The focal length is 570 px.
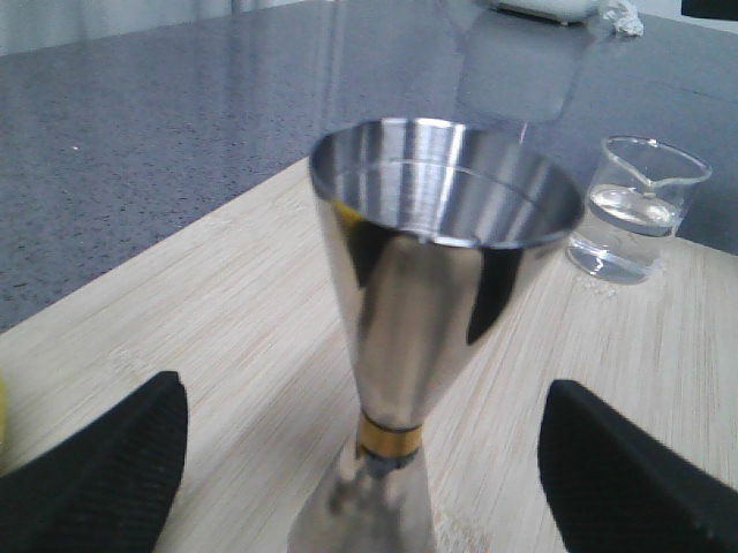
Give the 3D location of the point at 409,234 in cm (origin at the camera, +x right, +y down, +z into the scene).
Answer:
(0.5, -0.3, 7.7)

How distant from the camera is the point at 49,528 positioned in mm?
63

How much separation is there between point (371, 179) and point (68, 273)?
8.41 inches

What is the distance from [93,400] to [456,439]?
120mm

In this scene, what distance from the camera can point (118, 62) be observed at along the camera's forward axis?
1.672 feet

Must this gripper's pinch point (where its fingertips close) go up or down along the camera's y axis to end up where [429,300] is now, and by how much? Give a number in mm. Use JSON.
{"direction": "up", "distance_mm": 26}

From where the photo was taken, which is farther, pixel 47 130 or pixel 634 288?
pixel 47 130

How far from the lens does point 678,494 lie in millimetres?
76

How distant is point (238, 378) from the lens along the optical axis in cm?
20.3

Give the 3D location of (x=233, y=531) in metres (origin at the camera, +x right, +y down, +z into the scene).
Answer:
(-0.037, 0.077, 0.158)

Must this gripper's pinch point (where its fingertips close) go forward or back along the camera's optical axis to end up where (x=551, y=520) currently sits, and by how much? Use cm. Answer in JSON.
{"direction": "forward", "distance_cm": 5.7}

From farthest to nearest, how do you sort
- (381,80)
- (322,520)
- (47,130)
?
(381,80) > (47,130) > (322,520)

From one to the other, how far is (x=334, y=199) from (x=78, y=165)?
1.043 ft

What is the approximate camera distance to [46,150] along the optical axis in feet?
1.18

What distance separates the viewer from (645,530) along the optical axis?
3.05 inches

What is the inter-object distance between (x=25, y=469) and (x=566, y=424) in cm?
8.4

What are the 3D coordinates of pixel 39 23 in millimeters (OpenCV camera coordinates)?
(-294, -205, 511)

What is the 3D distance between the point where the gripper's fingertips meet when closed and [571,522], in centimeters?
4.1

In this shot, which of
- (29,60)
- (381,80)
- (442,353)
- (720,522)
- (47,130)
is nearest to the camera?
(720,522)

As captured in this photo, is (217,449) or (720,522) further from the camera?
(217,449)

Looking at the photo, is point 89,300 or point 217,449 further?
point 89,300

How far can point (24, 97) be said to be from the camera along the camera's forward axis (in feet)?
1.38

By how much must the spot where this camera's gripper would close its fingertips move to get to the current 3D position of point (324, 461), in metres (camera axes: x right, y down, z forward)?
(-0.014, 0.033, 0.064)

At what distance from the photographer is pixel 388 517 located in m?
0.14

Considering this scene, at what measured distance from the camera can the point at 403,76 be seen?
596 millimetres

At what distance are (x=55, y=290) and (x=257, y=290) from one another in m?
0.09

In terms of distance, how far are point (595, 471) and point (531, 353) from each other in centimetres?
14.7
